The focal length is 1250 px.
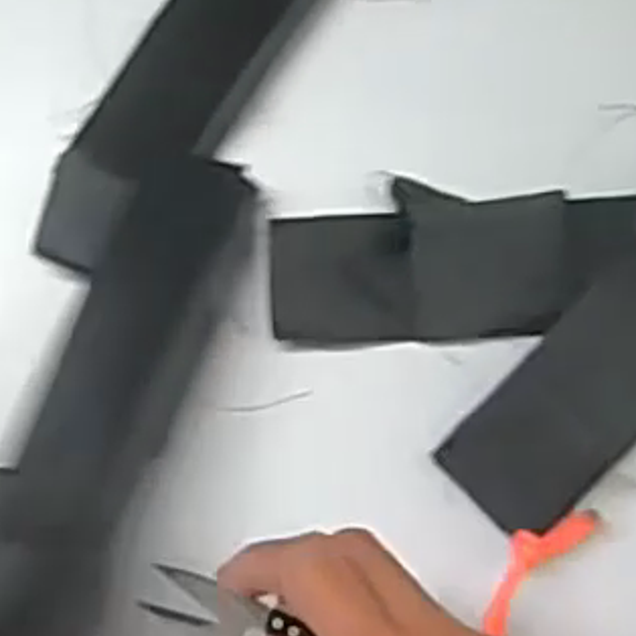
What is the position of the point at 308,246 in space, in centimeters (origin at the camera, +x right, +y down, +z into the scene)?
(-0.3, -2.5, 43.8)

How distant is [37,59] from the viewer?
1.548 feet

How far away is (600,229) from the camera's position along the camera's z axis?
43.1cm

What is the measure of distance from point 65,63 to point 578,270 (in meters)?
0.204

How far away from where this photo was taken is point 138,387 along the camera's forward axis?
400 mm

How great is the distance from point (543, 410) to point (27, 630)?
0.200 m

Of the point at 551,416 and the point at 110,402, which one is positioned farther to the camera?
the point at 551,416

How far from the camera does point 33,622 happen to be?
31.3 cm

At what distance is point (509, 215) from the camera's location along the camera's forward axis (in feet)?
1.429

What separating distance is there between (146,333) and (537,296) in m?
0.134

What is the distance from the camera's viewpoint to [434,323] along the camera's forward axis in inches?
17.36

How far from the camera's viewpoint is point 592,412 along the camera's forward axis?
434 millimetres

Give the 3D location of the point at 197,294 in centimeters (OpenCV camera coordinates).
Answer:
(-4.1, -0.8, 41.9)

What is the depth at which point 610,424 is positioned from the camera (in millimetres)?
434

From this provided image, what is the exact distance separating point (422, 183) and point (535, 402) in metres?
0.085

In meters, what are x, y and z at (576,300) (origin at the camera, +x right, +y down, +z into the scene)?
(0.087, -0.006, 0.435)

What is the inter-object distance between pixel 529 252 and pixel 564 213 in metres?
0.017

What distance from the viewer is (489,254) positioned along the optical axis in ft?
1.435

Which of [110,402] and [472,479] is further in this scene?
[472,479]

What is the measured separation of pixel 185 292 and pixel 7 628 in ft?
0.464
